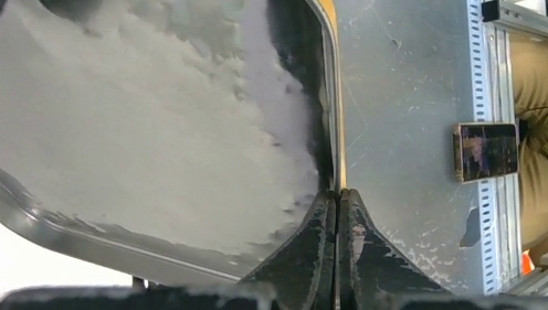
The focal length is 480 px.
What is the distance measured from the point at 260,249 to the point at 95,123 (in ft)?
0.240

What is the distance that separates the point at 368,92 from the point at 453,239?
23.8 centimetres

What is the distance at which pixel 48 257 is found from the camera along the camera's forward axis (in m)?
0.325

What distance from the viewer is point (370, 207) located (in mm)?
500

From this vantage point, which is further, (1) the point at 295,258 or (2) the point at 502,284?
(2) the point at 502,284

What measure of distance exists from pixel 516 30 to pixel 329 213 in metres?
0.716

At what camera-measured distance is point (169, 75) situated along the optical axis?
14.0 cm

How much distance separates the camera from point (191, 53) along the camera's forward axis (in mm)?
132

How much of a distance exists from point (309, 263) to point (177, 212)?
111 millimetres

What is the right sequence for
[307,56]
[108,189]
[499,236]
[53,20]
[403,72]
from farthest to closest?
[499,236] > [403,72] > [108,189] > [53,20] > [307,56]

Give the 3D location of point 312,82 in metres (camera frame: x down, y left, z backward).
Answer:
(-0.019, -0.010, -0.123)

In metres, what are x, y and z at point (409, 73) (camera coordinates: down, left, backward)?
(-0.096, -0.160, -0.543)

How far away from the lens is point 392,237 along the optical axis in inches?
20.50

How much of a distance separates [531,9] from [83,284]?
0.739 metres

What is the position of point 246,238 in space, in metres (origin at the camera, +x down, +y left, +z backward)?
(0.031, 0.009, -0.183)

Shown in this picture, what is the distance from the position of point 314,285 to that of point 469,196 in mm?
597

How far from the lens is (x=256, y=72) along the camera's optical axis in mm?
128

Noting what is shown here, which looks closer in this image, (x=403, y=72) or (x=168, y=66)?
(x=168, y=66)

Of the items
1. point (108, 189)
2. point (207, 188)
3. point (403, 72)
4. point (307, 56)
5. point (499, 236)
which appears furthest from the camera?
point (499, 236)

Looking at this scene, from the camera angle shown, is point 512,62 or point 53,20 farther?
point 512,62

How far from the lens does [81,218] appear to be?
9.09 inches

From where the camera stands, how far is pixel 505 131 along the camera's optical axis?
657 millimetres

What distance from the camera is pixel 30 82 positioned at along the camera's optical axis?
16.5 cm
